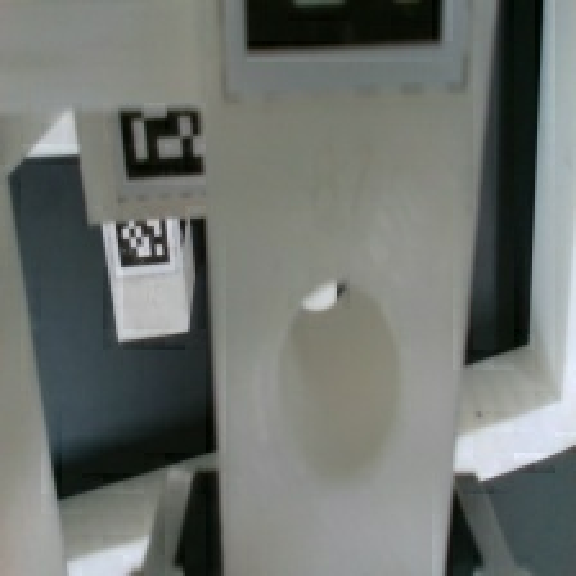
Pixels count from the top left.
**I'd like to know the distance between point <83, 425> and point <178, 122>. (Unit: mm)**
around 184 mm

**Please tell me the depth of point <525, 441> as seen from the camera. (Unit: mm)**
around 208 mm

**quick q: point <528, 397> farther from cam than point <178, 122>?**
yep

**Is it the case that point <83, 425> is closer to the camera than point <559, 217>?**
nope

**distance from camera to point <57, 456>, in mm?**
around 234 mm

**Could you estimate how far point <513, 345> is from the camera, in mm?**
around 227 mm

